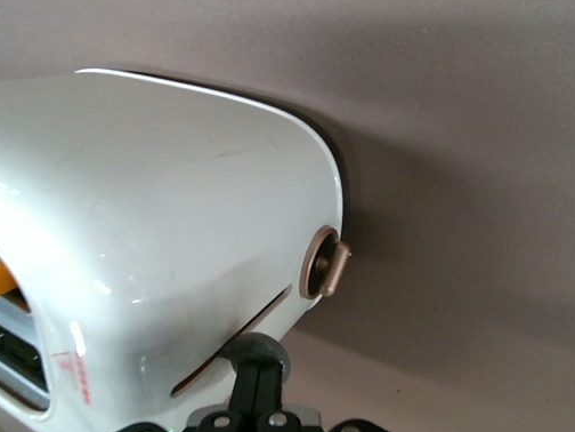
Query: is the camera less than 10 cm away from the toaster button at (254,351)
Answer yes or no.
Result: no
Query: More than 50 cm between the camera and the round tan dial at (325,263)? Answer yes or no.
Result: no
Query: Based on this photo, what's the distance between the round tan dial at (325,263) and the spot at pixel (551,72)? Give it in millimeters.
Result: I get 133 mm.
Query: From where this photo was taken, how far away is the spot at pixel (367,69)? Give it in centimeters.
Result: 22.6 cm, roughly.
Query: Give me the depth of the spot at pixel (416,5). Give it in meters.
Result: It's 0.206 m away.
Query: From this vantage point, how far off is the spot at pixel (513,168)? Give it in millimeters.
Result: 208 mm, roughly.
